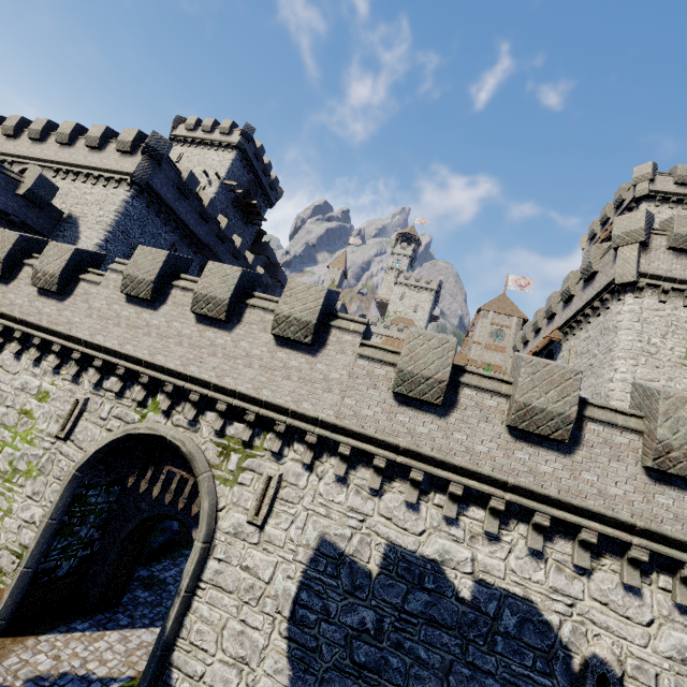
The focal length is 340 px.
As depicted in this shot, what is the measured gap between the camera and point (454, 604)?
321 inches

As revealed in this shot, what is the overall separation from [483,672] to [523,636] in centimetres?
119

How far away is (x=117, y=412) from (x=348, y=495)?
318 inches

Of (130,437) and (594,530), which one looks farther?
(130,437)

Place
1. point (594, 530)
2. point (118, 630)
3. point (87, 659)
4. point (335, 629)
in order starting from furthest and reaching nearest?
point (118, 630) → point (87, 659) → point (335, 629) → point (594, 530)

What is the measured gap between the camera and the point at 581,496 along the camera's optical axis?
26.3 feet

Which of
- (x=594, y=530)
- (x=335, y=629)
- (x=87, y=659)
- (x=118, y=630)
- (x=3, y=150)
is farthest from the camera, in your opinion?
(x=3, y=150)

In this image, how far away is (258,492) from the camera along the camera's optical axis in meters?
9.62

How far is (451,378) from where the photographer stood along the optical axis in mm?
9328

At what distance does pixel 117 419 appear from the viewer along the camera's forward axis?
11.3 metres

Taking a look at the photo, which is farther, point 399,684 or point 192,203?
point 192,203

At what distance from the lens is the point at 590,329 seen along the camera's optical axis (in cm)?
2014

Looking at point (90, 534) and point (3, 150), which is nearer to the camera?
point (90, 534)

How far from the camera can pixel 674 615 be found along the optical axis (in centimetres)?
745

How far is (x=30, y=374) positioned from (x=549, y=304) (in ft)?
101

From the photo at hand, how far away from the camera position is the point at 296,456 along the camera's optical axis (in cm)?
989

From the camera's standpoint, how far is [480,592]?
8164 mm

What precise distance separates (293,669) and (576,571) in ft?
23.3

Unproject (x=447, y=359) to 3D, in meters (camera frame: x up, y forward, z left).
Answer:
(-0.41, 9.09, -2.74)

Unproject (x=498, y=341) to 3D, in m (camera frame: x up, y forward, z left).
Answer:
(0.24, 50.16, -22.65)

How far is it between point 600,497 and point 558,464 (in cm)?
105

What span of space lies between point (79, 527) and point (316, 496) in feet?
28.1

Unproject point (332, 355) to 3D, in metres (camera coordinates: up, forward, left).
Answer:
(-0.37, 10.19, 0.33)
